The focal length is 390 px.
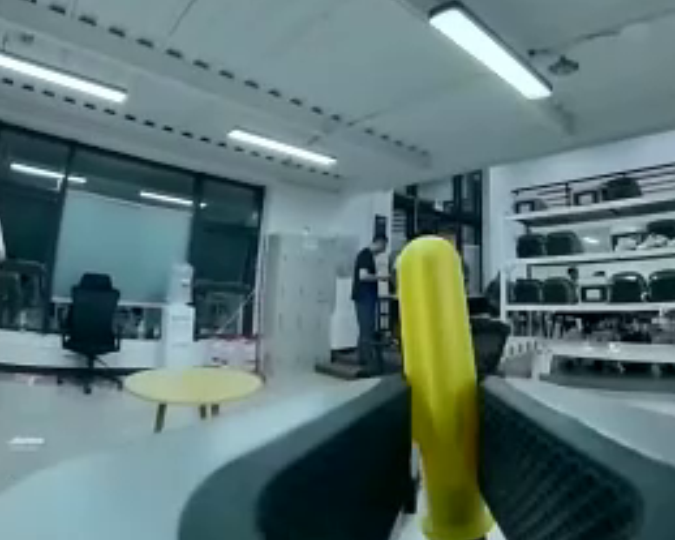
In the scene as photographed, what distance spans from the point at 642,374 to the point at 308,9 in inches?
174.84

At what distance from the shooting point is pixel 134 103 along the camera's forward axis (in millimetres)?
4035

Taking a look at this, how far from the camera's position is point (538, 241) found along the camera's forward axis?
3.427 meters

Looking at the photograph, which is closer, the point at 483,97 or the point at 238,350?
the point at 483,97

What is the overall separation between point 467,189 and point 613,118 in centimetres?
439.8

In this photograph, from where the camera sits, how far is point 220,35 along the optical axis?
2662 mm

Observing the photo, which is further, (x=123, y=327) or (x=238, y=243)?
(x=238, y=243)

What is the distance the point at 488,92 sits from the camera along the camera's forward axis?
3062 millimetres

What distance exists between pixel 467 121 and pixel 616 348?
267.1cm

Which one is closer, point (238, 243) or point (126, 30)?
point (126, 30)

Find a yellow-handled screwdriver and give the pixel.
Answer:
[436,397]

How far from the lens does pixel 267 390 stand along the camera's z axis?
184.75 inches

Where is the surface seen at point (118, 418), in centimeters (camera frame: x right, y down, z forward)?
(-186.1, 128.0, 330.0)

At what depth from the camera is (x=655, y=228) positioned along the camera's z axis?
2.496 m

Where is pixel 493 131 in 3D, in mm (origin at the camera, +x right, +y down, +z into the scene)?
(1698, -1508, 3904)

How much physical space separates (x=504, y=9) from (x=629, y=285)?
2.455 metres

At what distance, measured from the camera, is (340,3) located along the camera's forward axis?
2.170m

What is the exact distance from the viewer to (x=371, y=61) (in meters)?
2.822
